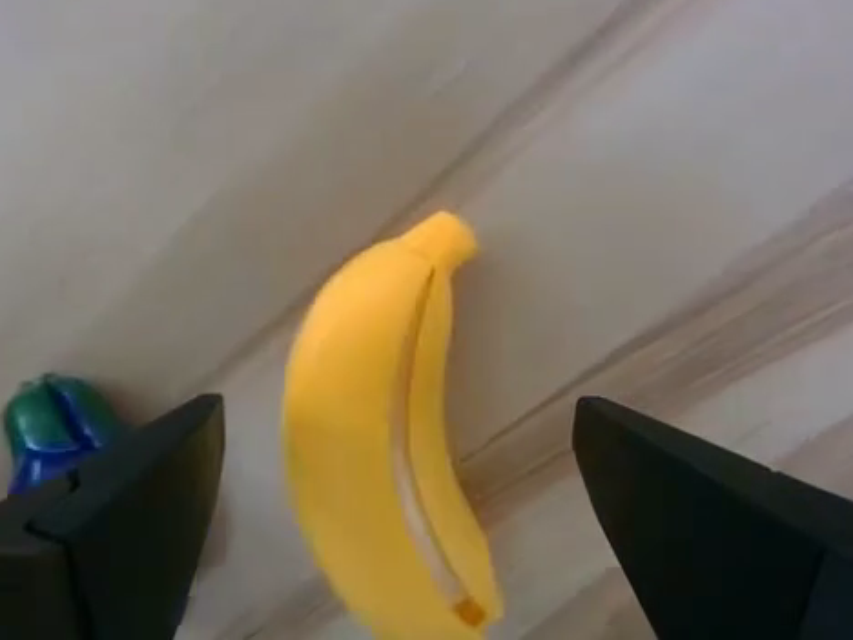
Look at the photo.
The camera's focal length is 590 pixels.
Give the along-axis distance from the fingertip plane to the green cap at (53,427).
0.019 m

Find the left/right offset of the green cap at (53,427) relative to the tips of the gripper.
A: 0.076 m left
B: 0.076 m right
A

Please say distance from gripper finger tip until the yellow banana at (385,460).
0.008 m

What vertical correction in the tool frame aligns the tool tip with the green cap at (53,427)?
0.013 m down

